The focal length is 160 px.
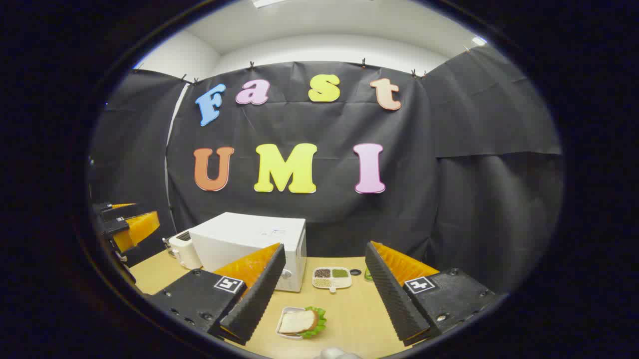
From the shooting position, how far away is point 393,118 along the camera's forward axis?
81.9 centimetres

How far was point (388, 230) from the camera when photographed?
2.732ft

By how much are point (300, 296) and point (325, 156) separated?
759mm

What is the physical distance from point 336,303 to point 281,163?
801 millimetres

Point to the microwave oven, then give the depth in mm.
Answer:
[252, 244], 411 mm

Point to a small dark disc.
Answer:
[355,272]

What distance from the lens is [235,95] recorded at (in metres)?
0.815

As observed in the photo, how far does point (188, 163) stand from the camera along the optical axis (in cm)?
82.8

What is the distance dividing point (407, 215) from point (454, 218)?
29.3 centimetres

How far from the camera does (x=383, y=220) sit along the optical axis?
0.834 meters

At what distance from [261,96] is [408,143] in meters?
0.958

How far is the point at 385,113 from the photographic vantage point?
830 millimetres

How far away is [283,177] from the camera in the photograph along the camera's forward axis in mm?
866

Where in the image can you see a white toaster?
(182, 249)

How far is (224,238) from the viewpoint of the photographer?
0.425m

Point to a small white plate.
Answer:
(282,329)

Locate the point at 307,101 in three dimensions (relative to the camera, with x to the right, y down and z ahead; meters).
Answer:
(-0.085, -0.559, 0.843)

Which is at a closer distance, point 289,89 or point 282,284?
point 282,284

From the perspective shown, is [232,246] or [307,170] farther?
[307,170]

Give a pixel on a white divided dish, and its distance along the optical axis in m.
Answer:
(333, 277), 0.530 m

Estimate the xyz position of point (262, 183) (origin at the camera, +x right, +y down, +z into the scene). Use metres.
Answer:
(-0.339, -0.002, 0.867)
